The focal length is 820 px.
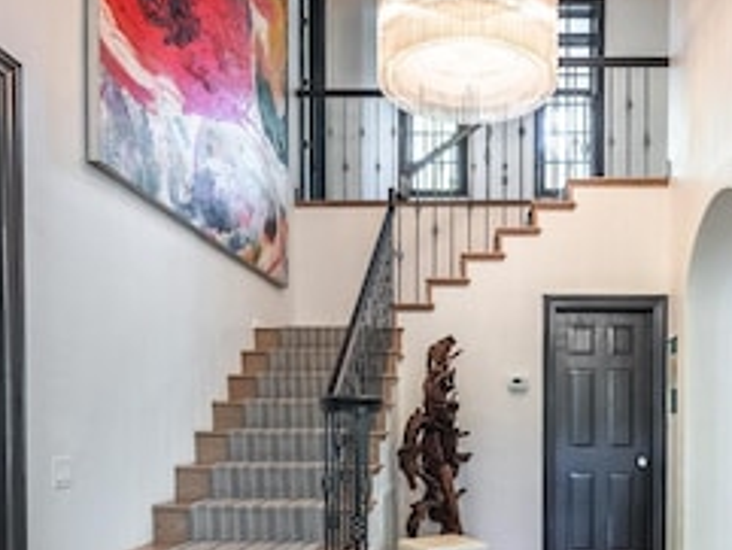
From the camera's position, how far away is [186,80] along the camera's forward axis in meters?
4.75

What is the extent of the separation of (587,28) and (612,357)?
4.15 metres

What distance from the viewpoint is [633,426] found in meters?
5.87

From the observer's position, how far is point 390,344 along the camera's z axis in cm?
580

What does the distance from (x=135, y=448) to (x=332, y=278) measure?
2947 mm

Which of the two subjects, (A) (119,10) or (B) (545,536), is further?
(B) (545,536)

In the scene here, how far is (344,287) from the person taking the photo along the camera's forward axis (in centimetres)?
675

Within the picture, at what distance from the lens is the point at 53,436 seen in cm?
339

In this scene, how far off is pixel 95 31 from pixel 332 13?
5431 millimetres

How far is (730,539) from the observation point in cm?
476

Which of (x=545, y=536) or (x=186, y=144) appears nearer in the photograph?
(x=186, y=144)

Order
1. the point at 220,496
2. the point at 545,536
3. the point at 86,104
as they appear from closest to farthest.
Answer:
the point at 86,104 < the point at 220,496 < the point at 545,536

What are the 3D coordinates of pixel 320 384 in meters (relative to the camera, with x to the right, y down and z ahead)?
(-0.28, 0.77, 5.59)

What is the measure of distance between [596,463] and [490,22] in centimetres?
328

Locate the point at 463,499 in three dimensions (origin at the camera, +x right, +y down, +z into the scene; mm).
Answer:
(747, 1703, 5953)

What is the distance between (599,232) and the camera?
611cm

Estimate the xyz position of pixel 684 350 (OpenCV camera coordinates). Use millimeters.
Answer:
(2079, 490, 5072)

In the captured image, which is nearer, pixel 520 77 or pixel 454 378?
pixel 520 77

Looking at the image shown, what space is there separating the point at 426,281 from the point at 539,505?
1.91 meters

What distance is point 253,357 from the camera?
577cm

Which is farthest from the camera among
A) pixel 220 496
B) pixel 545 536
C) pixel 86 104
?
pixel 545 536

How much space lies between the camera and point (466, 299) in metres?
6.19

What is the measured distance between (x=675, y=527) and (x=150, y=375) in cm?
353
